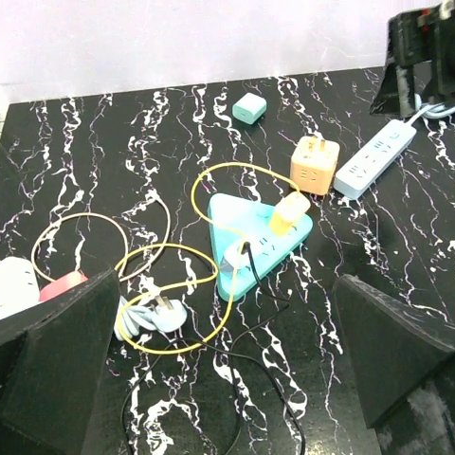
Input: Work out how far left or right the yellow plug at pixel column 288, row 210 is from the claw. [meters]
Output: right by 0.063 meters
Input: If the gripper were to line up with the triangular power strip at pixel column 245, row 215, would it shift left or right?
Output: right
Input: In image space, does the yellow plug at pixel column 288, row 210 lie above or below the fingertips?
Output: above
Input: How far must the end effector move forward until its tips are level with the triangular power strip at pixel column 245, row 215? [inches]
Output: about 9.2 inches
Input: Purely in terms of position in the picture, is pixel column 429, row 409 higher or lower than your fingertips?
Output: lower
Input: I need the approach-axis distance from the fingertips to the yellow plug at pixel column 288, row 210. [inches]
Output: about 8.4 inches
